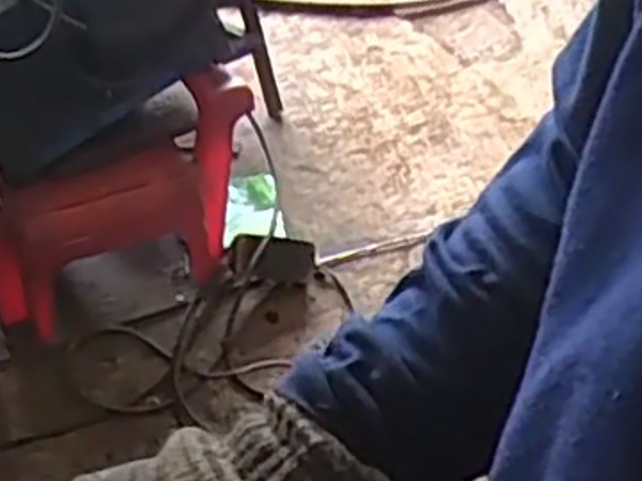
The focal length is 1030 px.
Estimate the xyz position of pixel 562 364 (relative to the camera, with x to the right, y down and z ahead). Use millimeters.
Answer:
(58, 30, 260)

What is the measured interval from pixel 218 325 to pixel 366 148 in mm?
482

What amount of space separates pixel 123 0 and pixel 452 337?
1.081 meters

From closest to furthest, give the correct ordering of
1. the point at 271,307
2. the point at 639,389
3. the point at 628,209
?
the point at 639,389 → the point at 628,209 → the point at 271,307

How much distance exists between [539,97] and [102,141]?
0.900m

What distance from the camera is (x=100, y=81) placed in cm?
141.1

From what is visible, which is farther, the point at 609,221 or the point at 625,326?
the point at 609,221

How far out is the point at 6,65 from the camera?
51.44 inches

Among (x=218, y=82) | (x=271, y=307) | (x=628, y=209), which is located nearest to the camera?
(x=628, y=209)

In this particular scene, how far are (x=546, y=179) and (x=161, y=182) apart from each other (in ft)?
3.679

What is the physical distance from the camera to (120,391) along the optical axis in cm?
150.0

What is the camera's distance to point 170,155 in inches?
59.40

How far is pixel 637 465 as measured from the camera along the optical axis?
8.71 inches

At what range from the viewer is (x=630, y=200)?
0.257 meters

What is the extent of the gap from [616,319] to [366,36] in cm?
189.1

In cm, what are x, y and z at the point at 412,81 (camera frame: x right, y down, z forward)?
(16.9, -30.3, 200.6)

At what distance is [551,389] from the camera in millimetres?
263

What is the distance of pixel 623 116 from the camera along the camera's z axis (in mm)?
258

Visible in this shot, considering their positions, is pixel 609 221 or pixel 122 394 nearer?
pixel 609 221

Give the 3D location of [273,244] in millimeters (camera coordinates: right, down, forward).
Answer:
(-77, 7, 1622)

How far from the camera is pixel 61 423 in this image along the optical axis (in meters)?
1.449

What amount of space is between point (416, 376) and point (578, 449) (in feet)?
0.506
